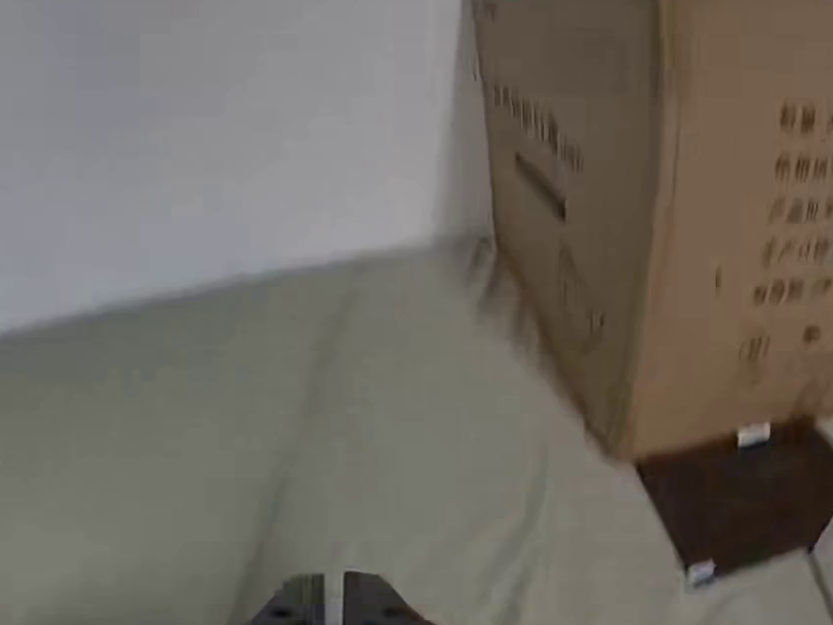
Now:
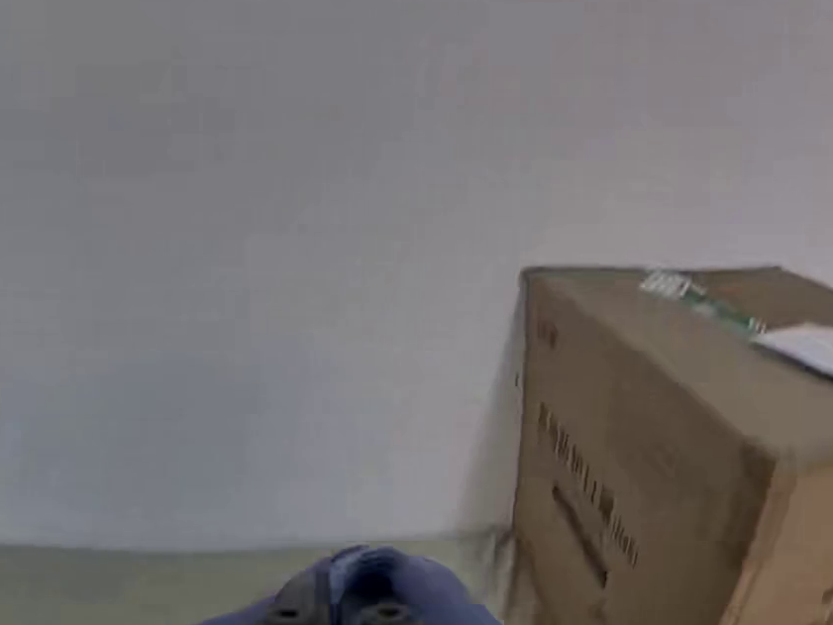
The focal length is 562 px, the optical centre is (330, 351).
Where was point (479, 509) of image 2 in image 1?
[456, 211]
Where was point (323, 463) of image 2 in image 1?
[294, 175]
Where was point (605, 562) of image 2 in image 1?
[561, 194]
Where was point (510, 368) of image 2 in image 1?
[465, 61]
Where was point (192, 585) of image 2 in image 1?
[184, 316]
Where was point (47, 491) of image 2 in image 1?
[41, 261]
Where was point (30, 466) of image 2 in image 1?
[22, 239]
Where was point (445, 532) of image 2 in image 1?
[425, 239]
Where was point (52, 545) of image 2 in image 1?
[55, 318]
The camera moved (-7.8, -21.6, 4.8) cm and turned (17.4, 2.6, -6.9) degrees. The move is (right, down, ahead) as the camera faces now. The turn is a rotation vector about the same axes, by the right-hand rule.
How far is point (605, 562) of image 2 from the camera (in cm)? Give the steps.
Match in image 1: (561, 194)
Lens distortion: too large to triangulate
Depth ≈ 60.4 cm
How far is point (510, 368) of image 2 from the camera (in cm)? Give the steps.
Match in image 1: (465, 61)
Lens distortion: too large to triangulate
Depth ≈ 93.1 cm
